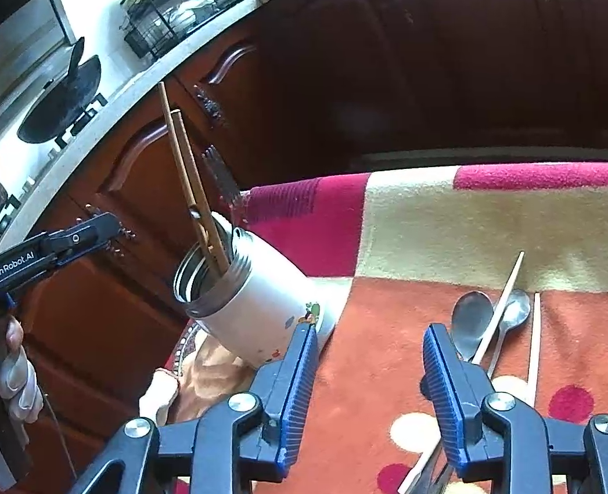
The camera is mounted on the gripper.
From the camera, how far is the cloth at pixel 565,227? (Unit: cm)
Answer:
22.3 centimeters
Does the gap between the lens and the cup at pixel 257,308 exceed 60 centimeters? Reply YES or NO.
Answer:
NO
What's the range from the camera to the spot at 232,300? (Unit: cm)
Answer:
26.8 centimeters
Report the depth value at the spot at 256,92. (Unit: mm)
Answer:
1000 millimeters
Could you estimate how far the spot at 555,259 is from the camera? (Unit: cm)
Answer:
22.9 centimeters
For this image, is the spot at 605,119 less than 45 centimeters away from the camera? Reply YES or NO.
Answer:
NO
